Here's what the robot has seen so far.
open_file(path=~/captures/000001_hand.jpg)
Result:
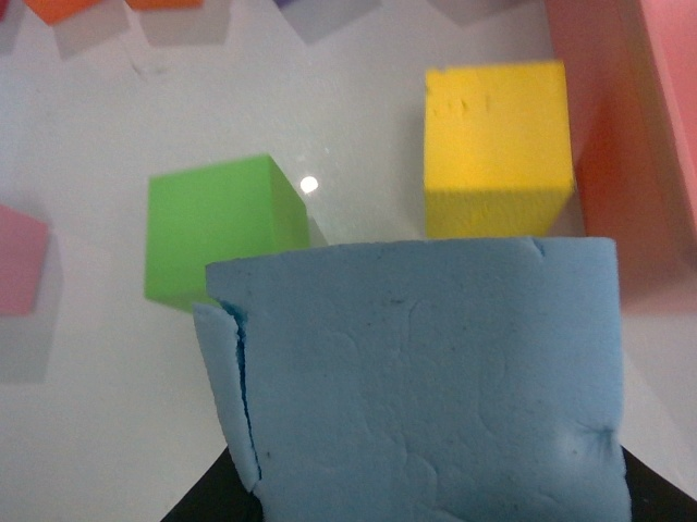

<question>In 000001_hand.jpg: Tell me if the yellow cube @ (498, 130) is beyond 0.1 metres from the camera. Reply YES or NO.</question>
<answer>YES</answer>
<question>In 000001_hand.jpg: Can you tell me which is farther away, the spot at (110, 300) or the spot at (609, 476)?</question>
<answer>The spot at (110, 300)</answer>
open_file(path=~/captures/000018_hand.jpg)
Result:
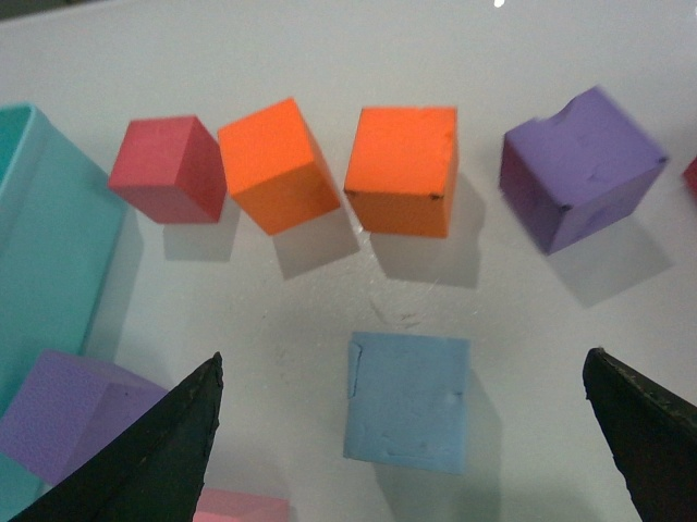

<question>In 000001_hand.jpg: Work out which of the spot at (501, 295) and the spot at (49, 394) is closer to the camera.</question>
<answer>The spot at (501, 295)</answer>
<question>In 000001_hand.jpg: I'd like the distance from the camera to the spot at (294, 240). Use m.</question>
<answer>0.220 metres</answer>
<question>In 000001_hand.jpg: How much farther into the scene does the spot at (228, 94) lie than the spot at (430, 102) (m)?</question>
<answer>0.105 metres</answer>
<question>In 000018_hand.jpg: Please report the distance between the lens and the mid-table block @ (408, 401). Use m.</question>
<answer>0.204 metres</answer>
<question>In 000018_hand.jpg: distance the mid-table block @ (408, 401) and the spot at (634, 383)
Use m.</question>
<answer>0.130 metres</answer>
